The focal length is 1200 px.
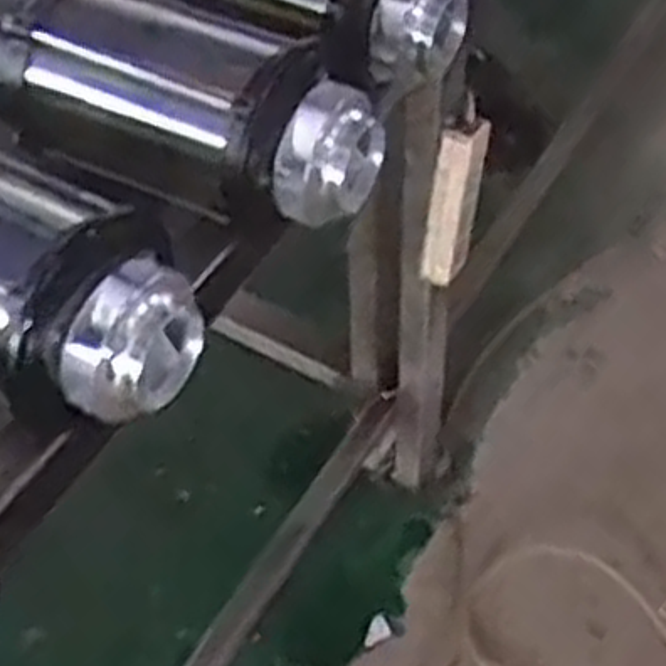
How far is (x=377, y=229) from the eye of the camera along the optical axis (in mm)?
1342

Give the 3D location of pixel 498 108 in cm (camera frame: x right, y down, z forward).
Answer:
(27.8, -37.6, 199.8)

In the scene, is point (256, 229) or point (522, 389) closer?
point (256, 229)

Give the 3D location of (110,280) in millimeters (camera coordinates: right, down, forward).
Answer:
(-129, -31, 698)

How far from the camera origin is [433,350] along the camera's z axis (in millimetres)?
1438

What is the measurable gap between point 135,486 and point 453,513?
429 mm

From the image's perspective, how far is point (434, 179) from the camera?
1.202 meters

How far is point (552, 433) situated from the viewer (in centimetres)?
168.1

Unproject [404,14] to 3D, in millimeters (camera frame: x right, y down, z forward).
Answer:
(53, -236, 879)

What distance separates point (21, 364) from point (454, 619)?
38.70 inches

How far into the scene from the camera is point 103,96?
2.678ft

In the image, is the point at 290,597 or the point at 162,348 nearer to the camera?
the point at 162,348

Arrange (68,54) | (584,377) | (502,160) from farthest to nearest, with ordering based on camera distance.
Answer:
(502,160) > (584,377) > (68,54)

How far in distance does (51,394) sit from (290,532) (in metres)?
0.853

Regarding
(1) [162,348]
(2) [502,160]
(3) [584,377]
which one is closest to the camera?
(1) [162,348]

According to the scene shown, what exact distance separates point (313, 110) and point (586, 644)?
955 mm

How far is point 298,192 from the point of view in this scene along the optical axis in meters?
0.792

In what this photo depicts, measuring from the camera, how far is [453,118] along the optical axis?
115.7cm

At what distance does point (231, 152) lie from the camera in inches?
31.01

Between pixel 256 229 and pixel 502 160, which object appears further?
pixel 502 160

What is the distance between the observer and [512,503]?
1.658 metres

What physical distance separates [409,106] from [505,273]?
0.910 metres

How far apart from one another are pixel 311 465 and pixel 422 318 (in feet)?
1.186
